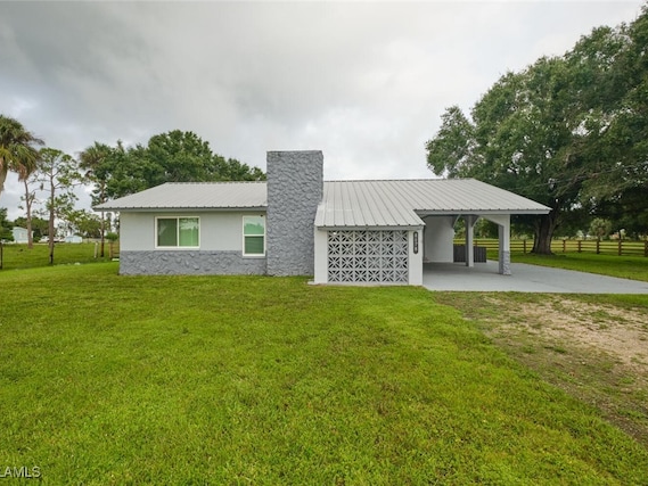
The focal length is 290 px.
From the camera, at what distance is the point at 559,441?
2.40 metres

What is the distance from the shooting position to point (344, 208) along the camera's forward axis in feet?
36.9

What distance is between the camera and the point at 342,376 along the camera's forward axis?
3490 mm

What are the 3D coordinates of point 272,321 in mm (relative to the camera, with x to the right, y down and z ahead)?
(-989, 1518, 5651)

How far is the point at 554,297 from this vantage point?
25.8 ft

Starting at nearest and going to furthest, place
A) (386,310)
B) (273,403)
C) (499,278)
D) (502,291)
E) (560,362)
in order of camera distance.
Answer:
(273,403) < (560,362) < (386,310) < (502,291) < (499,278)

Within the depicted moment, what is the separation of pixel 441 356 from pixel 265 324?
3.06 m

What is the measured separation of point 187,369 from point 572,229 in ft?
106

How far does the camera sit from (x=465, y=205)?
36.2 ft

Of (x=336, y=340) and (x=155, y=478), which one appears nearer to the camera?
(x=155, y=478)

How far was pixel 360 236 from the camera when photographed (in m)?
9.93

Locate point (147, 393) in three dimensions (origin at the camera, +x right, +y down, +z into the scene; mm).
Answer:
(-1881, 1602, 3131)

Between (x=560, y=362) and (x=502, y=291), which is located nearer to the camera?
(x=560, y=362)

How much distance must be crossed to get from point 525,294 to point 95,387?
959 centimetres

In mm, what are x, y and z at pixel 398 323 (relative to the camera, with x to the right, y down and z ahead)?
(1406, 1533, 5522)

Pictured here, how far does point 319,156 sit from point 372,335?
830cm

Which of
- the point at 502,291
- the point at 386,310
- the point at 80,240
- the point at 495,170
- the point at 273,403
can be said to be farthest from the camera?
the point at 80,240

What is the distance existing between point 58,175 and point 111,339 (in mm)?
22363

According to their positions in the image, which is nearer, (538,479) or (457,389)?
(538,479)

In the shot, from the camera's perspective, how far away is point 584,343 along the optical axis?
4.71 m

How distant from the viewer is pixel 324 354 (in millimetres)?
4098

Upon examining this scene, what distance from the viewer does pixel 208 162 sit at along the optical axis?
3045 centimetres

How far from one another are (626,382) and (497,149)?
65.4 ft
